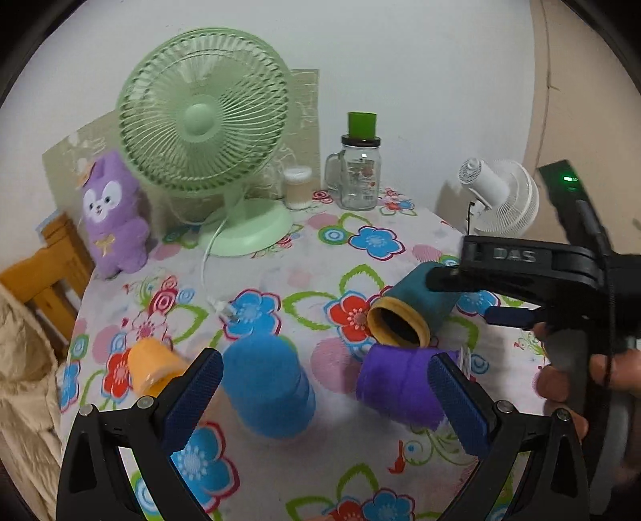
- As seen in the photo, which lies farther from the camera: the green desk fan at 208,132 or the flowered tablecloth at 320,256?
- the flowered tablecloth
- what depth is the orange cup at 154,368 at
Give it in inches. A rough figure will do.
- 6 in, roughly.
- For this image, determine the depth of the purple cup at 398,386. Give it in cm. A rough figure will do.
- Roughly 16 cm from the viewpoint.
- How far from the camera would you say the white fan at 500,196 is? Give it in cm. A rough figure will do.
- 56 cm, roughly.
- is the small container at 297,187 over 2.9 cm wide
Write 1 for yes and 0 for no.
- 1
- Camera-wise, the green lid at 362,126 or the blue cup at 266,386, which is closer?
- It looks like the blue cup is nearer.
